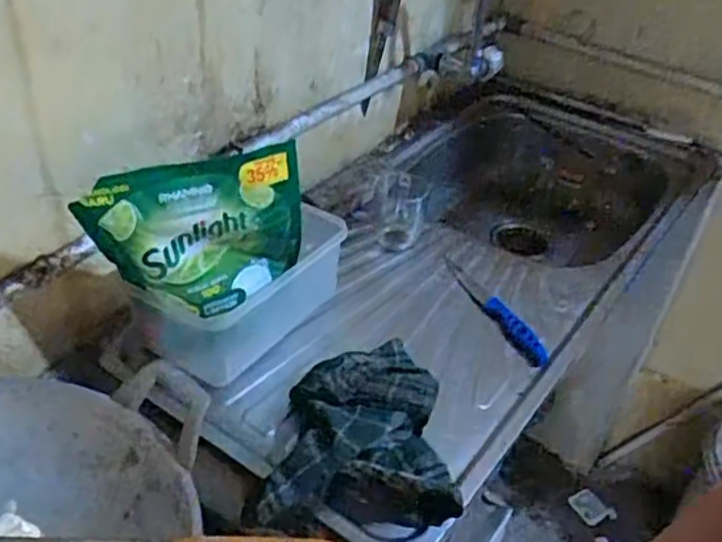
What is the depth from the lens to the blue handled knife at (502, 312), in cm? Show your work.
Opposite edges: (443, 258), (547, 363)
True size across the view: about 18.6 cm
Apparent size = sqrt((547 - 443)^2 + (363 - 258)^2) = 148 px
Focal length: about 740 px
Depth = focal length * true size / apparent size = 740 * 18.6 / 148 = 93.0 cm
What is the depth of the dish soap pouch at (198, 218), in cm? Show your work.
Opposite edges: (68, 208), (301, 209)
True size across the view: about 22.3 cm
Apparent size = sqrt((301 - 68)^2 + (209 - 208)^2) = 233 px
Depth = focal length * true size / apparent size = 740 * 22.3 / 233 = 70.8 cm
